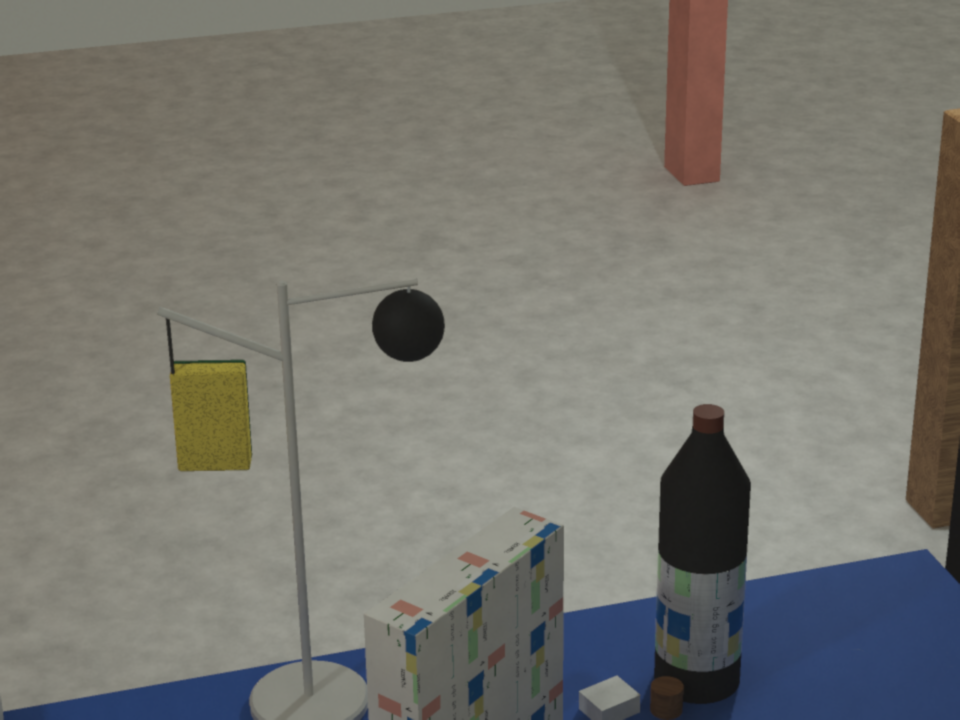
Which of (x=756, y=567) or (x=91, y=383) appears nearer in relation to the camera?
(x=756, y=567)

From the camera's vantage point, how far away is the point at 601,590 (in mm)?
3240

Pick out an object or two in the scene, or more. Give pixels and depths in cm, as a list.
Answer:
- sponge (211, 415): 180.9 cm
- block (609, 700): 192.7 cm

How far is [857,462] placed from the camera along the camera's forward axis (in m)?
3.608

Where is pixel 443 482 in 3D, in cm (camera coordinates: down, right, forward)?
(22.5, -6.7, 356.4)

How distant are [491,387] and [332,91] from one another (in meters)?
1.885

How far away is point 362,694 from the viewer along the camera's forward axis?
1953 millimetres

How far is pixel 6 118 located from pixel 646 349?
7.285 feet

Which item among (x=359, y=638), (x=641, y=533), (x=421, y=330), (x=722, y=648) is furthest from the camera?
(x=641, y=533)

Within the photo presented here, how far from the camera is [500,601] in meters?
1.677

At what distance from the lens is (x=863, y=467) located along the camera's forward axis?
3.592 metres

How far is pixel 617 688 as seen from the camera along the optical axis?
1.944 m

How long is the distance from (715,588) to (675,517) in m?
0.085

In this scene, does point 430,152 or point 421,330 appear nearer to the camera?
point 421,330

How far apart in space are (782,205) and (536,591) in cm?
313.7

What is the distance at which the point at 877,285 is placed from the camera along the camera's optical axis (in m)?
4.307

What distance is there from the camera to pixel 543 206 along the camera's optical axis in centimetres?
474.5

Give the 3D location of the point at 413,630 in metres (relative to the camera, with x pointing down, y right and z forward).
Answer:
(0.221, -0.054, 1.588)
